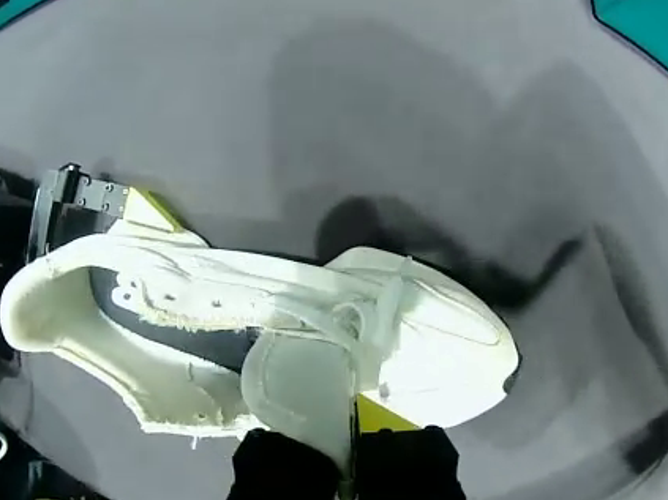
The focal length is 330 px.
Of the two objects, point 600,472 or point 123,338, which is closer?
point 123,338

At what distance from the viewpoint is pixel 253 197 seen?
210mm

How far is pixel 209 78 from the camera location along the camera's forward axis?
0.666ft

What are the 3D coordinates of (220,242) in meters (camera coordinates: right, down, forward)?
(-0.076, -0.006, 0.214)

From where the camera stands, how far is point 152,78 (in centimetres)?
20.6

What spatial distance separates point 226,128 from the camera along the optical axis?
206 millimetres

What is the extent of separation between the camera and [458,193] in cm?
19.8

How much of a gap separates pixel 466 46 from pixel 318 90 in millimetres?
107

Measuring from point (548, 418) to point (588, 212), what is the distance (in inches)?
6.58

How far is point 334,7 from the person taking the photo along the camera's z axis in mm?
190

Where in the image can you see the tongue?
[294, 384]

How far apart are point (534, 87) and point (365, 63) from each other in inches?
4.69

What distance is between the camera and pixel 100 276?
0.181m

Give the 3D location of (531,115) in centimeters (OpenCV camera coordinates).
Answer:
(13.3, -9.5, 18.7)

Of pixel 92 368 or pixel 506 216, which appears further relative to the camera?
pixel 506 216

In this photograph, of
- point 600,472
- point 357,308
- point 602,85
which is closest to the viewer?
point 357,308

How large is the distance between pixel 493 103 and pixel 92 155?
0.306m

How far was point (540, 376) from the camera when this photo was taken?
8.00 inches
